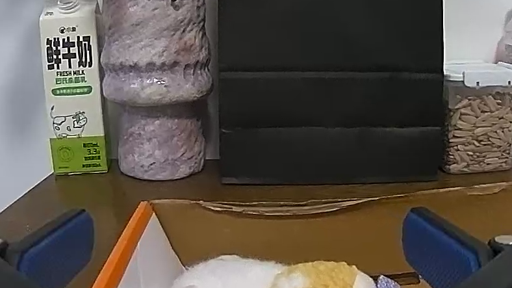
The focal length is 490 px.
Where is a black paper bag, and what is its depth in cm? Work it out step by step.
Position in the image: (330, 41)
Endpoints: (218, 7), (441, 3)
Size in pixels = √((441 - 218)² + (7 - 3)²) = 223 px
Physical size ≈ 24.5 cm
Depth = focal length × physical size / size in pixels = 490 × 24.5 / 223 = 53.8 cm
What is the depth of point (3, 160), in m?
0.696
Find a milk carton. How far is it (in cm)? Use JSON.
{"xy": [74, 92], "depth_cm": 56.5}
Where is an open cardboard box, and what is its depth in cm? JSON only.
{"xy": [318, 209], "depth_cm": 31.3}
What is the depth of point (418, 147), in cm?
52.1
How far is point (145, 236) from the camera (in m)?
0.281
